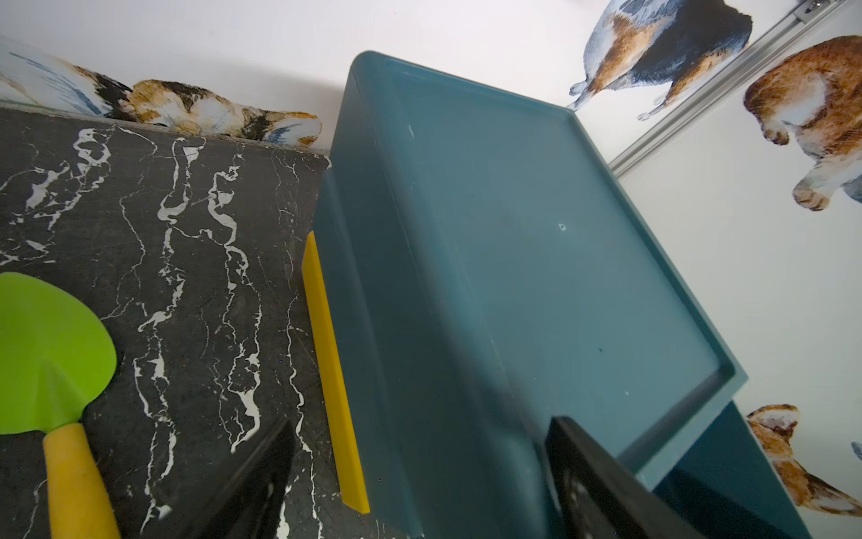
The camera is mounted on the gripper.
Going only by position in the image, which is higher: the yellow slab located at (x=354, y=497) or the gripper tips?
The gripper tips
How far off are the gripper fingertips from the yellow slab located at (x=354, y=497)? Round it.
About 15 cm
